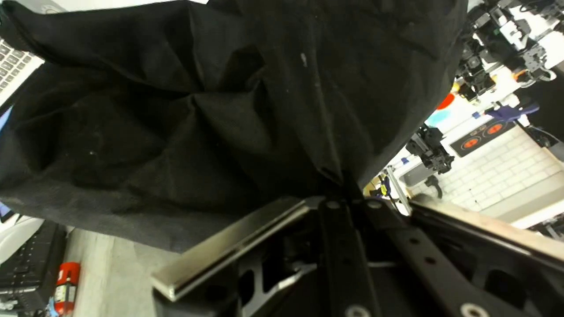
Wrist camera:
range the point at [236, 266] to the point at [486, 251] (cm): 8.0
the point at [435, 228] distance from lens (cm): 11.8
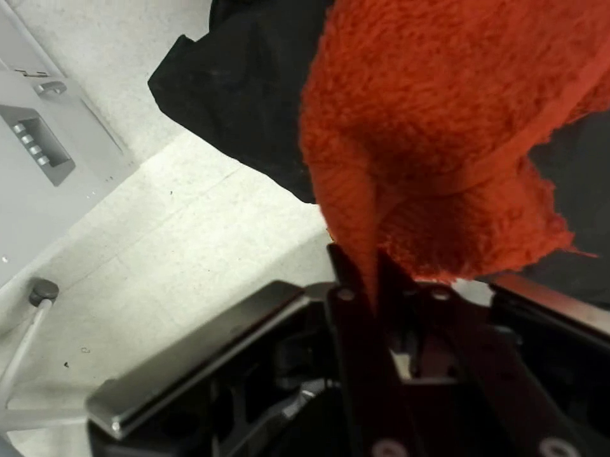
range the point at [589, 326] to the point at [168, 256] (cm): 119.1
the point at [73, 80] distance from lens (cm): 103.7
